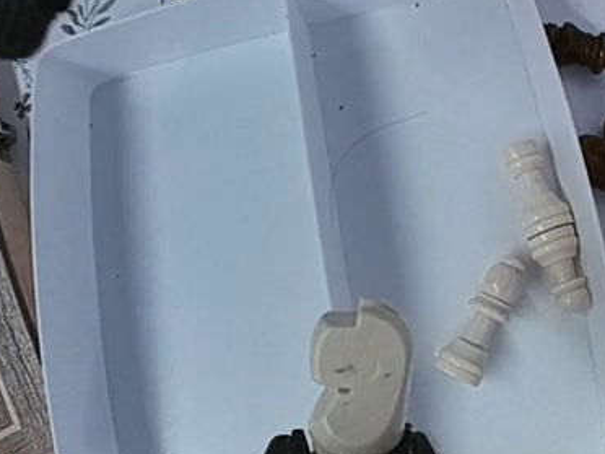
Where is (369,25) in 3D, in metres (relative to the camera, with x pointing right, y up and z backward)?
(0.025, 0.076, -0.199)

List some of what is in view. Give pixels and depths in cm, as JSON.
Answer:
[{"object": "cream knight", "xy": [356, 391], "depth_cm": 8.4}]

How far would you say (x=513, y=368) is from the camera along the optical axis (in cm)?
17.0

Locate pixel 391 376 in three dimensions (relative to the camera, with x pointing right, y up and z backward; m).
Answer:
(0.014, -0.024, -0.085)

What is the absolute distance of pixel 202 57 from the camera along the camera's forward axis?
0.215m

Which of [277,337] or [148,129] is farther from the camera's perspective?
[148,129]

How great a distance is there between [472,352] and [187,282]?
10.4 cm

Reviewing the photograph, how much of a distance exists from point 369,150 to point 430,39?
0.157 feet

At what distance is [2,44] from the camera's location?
0.062m

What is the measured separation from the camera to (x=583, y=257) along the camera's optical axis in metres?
0.160

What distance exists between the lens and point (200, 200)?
206mm

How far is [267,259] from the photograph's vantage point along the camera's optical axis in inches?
7.74

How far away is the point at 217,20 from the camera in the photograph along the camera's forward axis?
19.5 cm

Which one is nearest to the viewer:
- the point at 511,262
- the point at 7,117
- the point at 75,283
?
the point at 511,262

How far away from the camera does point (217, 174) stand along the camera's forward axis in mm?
206

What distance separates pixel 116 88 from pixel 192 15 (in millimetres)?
56

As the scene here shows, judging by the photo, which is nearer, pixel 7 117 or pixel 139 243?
pixel 139 243

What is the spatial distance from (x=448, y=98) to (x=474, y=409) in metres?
0.108
